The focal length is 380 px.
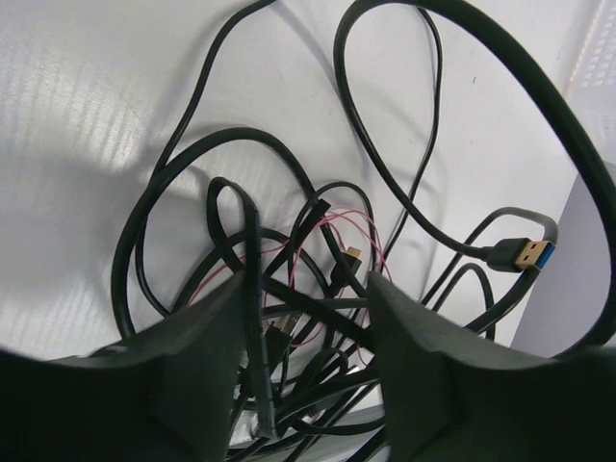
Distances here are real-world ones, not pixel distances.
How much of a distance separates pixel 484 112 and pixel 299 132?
23.0 cm

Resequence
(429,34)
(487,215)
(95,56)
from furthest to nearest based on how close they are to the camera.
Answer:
(487,215), (429,34), (95,56)

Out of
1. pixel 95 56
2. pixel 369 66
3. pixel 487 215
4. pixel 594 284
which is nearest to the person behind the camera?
pixel 95 56

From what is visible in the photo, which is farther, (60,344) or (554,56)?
(554,56)

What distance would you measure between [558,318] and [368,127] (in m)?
0.64

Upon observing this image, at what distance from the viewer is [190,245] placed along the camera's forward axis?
18.4 cm

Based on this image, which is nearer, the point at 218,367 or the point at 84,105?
the point at 218,367

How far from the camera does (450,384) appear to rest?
0.206 ft

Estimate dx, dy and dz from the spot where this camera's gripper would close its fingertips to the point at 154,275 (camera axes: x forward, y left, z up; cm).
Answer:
(2.6, 6.5, 0.0)

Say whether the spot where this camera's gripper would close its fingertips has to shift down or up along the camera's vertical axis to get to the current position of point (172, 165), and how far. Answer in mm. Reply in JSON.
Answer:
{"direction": "up", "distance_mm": 48}

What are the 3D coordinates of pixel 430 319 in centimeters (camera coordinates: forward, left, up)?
(9.4, -3.3, -2.0)

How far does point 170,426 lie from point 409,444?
0.06 meters

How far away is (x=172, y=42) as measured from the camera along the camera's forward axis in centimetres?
15.3

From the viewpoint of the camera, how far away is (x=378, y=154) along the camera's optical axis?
0.25m

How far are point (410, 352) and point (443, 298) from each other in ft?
1.04

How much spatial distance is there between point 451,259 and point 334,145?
0.711 feet

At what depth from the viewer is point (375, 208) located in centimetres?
27.5

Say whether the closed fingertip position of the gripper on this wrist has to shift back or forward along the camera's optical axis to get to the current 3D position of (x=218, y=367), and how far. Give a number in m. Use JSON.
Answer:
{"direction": "back", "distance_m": 0.041}

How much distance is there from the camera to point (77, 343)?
16.2 cm

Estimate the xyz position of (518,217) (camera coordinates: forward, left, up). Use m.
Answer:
(0.491, -0.293, 0.030)

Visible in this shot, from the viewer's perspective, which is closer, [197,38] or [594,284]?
[197,38]

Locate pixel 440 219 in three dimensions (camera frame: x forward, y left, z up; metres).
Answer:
(0.345, -0.132, 0.018)

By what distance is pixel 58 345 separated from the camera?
0.16 m

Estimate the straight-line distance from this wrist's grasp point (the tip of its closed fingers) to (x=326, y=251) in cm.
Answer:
10.5

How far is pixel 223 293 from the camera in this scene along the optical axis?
0.12m

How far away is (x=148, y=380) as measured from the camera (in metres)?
0.06
